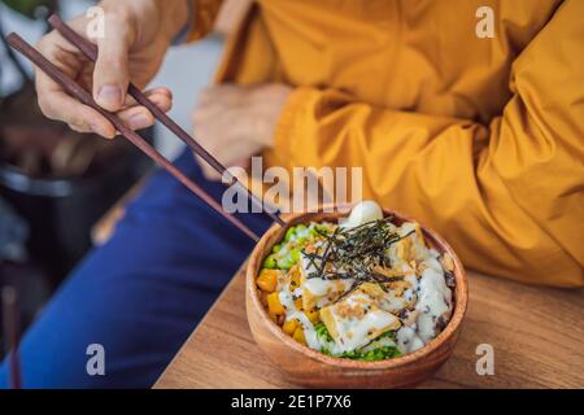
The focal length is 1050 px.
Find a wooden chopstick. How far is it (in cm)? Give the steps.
Position in the image: (121, 126)
Endpoints: (9, 35), (256, 240)
Apparent size = sqrt((256 - 9)^2 + (240 - 35)^2) = 321 px
True size ≈ 22.0 cm
Depth = focal length * true size / apparent size = 1050 * 22.0 / 321 = 72.0 cm
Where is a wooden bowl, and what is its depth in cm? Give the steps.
Position in the image: (341, 367)
Endpoints: (248, 310), (453, 344)
Apparent size = sqrt((453 - 248)^2 + (344 - 310)^2) = 208 px
True size ≈ 13.2 cm
Depth = focal length * true size / apparent size = 1050 * 13.2 / 208 = 66.6 cm
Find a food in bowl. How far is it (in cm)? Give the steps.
Position in the image: (357, 287)
Endpoints: (256, 279), (450, 295)
Apparent size = sqrt((450 - 256)^2 + (295 - 279)^2) = 195 px
True size ≈ 13.0 cm
Depth = focal length * true size / apparent size = 1050 * 13.0 / 195 = 70.0 cm
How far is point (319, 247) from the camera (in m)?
0.715
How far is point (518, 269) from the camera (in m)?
0.800
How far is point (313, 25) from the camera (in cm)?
93.4
